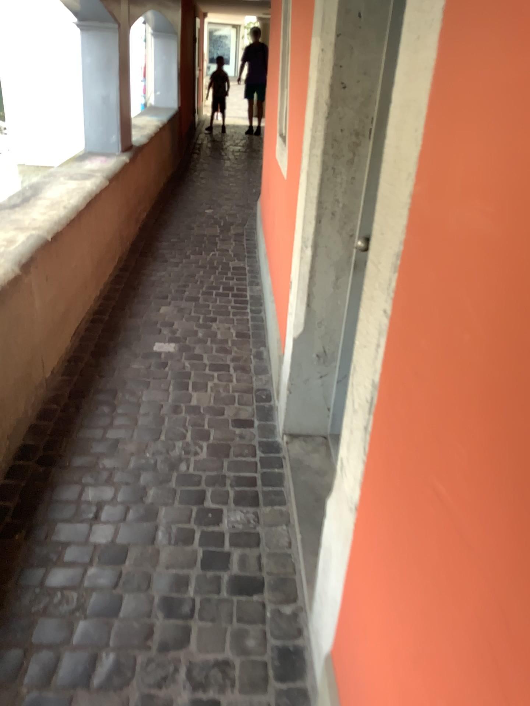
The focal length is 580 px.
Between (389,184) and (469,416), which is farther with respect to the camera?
(389,184)

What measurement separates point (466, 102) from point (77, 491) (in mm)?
1840

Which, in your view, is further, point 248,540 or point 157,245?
point 157,245

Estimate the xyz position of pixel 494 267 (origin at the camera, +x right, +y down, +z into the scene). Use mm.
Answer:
(210, -71, 534)

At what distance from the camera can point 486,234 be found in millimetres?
560

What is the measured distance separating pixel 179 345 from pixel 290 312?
2.70 feet

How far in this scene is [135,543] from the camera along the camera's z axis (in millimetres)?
1863

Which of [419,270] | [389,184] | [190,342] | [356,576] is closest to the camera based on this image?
[419,270]

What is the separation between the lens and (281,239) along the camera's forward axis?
2961mm

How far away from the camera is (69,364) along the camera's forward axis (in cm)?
282

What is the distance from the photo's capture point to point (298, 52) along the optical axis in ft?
10.4

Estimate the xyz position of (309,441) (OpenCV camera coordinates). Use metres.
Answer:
(0.18, 0.39, 2.36)

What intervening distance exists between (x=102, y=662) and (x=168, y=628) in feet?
0.61

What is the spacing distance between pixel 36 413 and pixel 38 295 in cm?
49

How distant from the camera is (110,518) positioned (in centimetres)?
195

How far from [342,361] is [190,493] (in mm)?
737

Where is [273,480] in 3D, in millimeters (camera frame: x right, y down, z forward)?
(35, 503, 2182)

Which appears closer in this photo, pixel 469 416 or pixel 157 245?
pixel 469 416

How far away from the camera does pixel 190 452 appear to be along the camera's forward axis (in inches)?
90.1

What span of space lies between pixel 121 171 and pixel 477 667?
13.0 feet

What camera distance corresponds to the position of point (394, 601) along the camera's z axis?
2.76 feet

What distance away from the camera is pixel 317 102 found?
1849 mm

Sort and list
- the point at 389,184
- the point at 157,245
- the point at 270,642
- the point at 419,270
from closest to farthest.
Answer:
1. the point at 419,270
2. the point at 389,184
3. the point at 270,642
4. the point at 157,245
